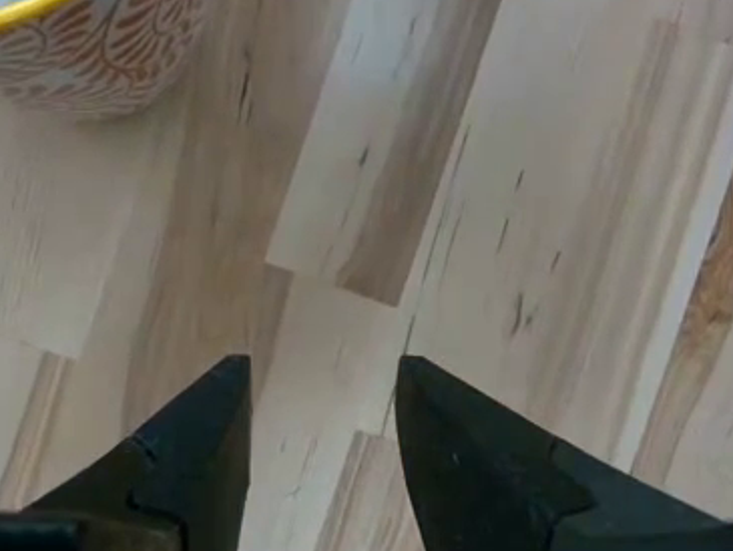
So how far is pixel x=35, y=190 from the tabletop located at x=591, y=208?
Approximately 174 mm.
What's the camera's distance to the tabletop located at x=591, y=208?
Approximately 217 mm.
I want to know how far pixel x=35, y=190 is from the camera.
Approximately 188 mm.
